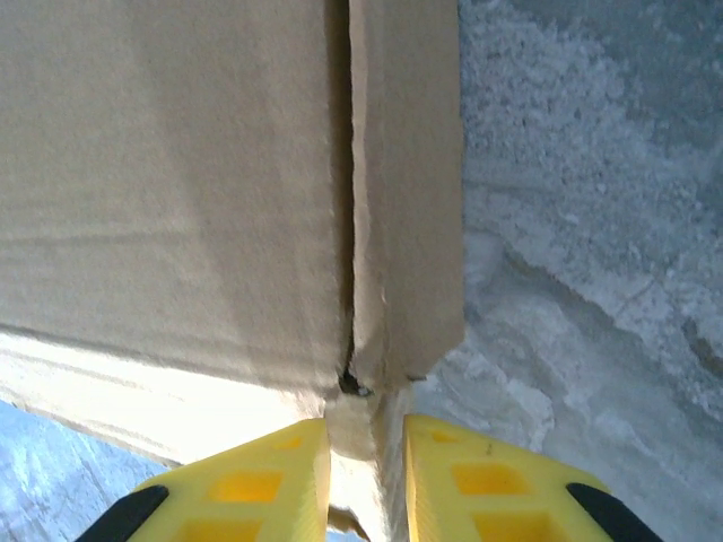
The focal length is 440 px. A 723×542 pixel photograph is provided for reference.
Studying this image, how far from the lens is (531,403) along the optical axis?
113 millimetres

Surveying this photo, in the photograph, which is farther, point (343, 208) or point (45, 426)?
point (45, 426)

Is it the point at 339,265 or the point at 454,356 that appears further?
the point at 454,356

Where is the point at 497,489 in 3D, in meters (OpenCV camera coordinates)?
(0.022, 0.036, 0.072)

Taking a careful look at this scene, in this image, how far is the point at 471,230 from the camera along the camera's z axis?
4.66 inches

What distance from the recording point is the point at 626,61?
0.097m

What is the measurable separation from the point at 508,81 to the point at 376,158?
2.06 inches

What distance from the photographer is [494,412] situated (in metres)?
0.118

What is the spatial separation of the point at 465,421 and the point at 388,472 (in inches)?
1.31

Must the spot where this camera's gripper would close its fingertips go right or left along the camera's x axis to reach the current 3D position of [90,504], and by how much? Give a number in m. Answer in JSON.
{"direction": "left", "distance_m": 0.151}

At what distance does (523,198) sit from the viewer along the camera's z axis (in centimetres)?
11.0

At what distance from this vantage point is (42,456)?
0.268 metres

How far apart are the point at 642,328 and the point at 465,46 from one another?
82 mm

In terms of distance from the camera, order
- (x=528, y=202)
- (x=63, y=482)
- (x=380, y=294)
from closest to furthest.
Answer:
(x=380, y=294) < (x=528, y=202) < (x=63, y=482)

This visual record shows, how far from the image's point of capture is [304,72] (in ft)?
0.282

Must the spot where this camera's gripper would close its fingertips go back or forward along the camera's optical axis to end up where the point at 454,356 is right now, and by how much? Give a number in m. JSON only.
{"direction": "forward", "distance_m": 0.030}

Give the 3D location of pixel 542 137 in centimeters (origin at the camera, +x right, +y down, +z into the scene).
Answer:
(4.4, -3.3, 10.7)

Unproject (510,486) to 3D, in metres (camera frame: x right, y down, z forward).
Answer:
(0.024, 0.035, 0.071)

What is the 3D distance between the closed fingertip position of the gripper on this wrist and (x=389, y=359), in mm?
20

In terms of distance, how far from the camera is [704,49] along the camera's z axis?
0.090 meters

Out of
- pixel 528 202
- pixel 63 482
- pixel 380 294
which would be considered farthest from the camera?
pixel 63 482

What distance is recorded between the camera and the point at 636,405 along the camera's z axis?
10.1 centimetres

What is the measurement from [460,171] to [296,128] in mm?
48

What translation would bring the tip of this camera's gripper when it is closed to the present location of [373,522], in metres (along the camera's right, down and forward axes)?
(0.002, 0.028, 0.017)

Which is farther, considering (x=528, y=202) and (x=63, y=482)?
(x=63, y=482)

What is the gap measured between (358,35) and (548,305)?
0.248 ft

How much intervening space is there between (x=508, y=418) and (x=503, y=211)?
0.179 feet
